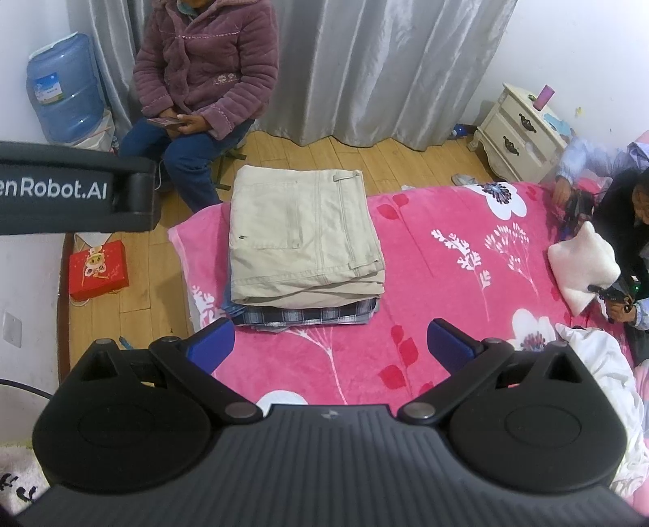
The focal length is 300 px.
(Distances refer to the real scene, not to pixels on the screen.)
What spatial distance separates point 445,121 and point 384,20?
2.151 feet

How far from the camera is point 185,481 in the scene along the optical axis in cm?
3.8

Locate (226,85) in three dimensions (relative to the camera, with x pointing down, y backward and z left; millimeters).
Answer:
(-531, -718, 292)

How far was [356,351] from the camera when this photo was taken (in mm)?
512

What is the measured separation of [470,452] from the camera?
0.044m

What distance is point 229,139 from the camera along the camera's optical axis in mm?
816

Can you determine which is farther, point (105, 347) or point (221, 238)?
point (221, 238)

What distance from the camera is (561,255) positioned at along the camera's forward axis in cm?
66.5

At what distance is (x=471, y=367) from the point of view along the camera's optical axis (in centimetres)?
7.6

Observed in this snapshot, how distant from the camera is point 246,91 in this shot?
73.3cm

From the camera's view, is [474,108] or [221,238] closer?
[221,238]

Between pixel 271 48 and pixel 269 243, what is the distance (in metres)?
0.638

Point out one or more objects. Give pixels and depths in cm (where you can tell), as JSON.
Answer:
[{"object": "beige trousers", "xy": [302, 243], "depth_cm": 45.1}, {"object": "white cloth", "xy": [605, 364]}]

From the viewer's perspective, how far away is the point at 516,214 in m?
0.761

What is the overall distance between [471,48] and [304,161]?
39.40 inches

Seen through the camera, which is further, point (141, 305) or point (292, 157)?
point (292, 157)

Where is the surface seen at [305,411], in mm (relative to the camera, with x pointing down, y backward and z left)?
(31, -60, 5)

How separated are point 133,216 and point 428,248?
63.5 centimetres
